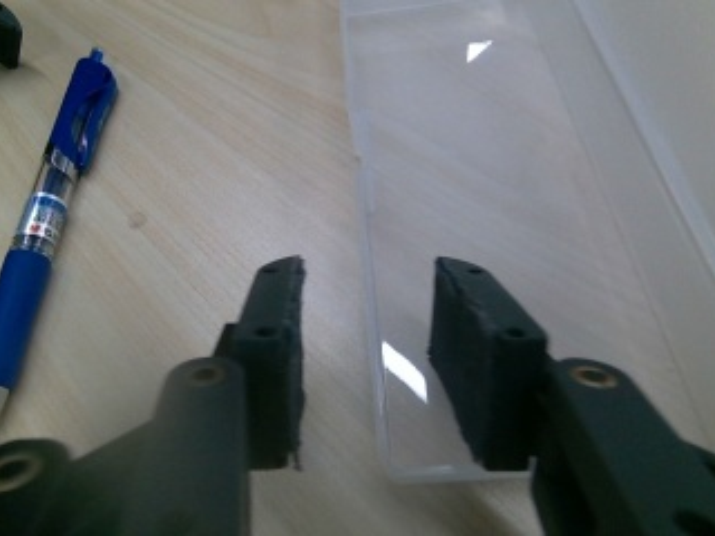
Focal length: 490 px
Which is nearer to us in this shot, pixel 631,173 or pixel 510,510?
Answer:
pixel 510,510
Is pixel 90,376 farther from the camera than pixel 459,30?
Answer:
no
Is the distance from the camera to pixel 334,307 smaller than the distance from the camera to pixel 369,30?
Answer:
yes
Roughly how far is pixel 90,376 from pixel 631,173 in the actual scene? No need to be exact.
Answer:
16 cm
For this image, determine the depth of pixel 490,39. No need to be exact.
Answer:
18 cm
